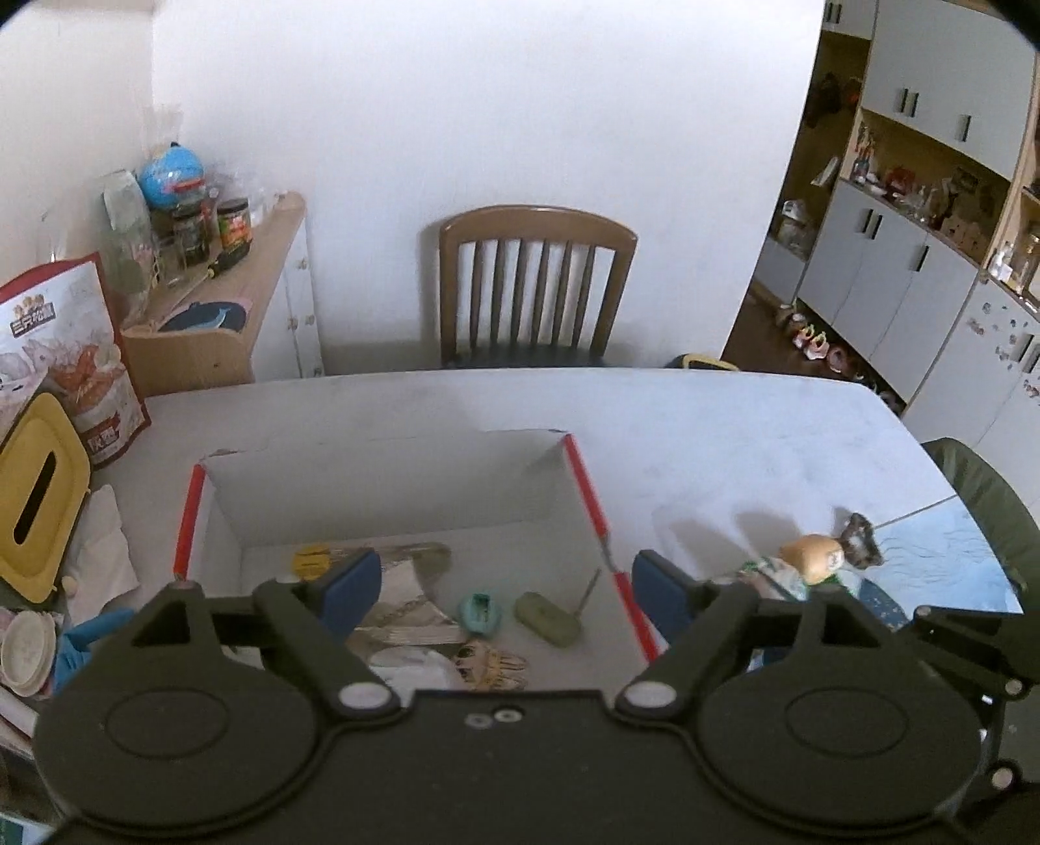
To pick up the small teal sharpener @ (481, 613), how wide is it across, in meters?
About 0.031 meters.
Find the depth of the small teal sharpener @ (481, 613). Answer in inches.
About 13.5 inches.
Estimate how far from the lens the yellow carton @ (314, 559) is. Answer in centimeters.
About 33.5 centimeters.
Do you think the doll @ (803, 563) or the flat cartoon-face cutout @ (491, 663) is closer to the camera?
The flat cartoon-face cutout.
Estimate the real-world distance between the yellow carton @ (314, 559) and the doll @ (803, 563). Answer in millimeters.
About 415 millimeters.
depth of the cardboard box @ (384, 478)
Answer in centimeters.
About 35.0 centimeters.
